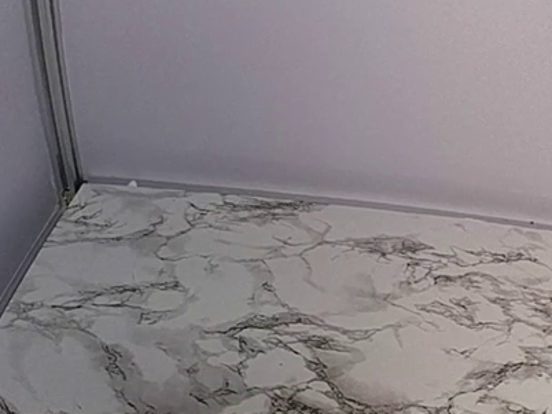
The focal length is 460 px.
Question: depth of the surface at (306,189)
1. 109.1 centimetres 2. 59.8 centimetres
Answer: 2

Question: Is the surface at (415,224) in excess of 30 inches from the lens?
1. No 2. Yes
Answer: 1

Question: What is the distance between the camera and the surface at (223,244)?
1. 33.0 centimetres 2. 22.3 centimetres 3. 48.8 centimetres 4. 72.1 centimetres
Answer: 3

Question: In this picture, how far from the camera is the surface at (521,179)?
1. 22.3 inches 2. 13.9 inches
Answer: 1

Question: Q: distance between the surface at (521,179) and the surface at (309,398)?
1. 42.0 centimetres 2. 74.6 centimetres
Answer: 1

